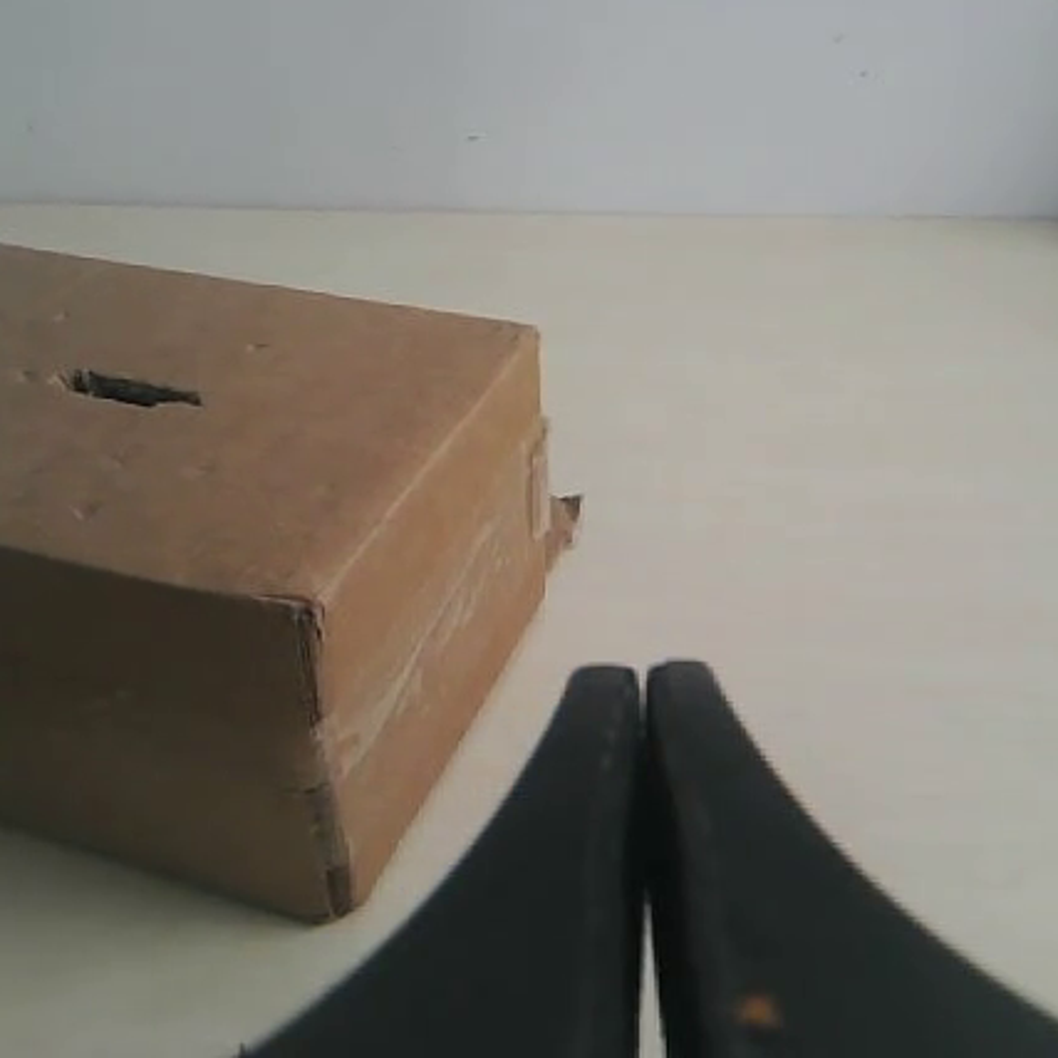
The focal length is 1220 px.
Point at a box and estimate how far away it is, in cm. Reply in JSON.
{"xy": [182, 551], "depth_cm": 26.5}
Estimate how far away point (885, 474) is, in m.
0.468
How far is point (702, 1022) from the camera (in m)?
0.065
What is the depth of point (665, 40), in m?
0.630
